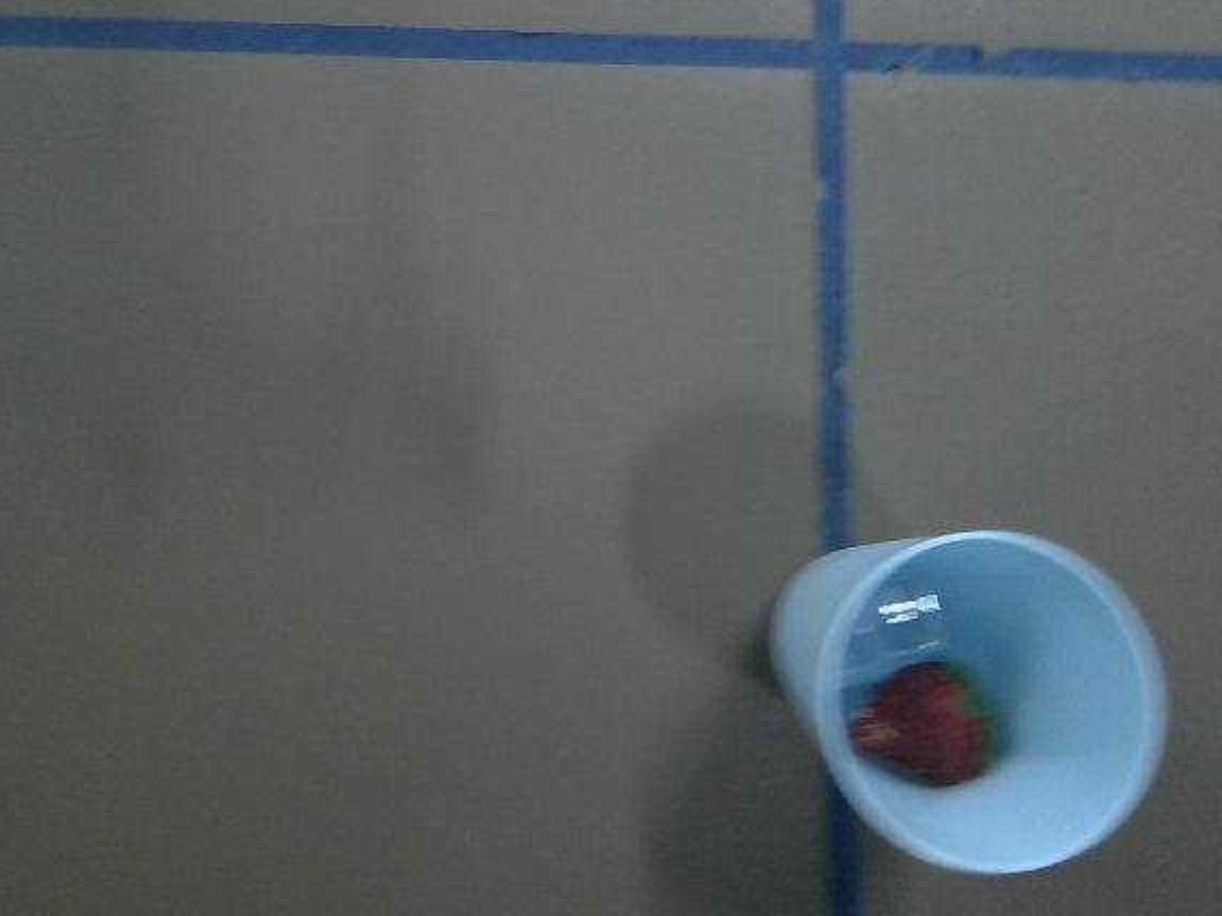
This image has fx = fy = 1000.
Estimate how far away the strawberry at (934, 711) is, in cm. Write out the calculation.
Physical size ≈ 3.4 cm
Endpoints: (906, 769), (956, 669)
Size in the image = √((956 − 906)² + (769 − 669)²) = 112 px
Distance = focal length × physical size / size in the image = 1000 × 3.4 / 112 = 30.4 cm
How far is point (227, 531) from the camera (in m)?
0.31
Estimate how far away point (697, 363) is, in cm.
31.5
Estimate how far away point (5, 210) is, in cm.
31.6
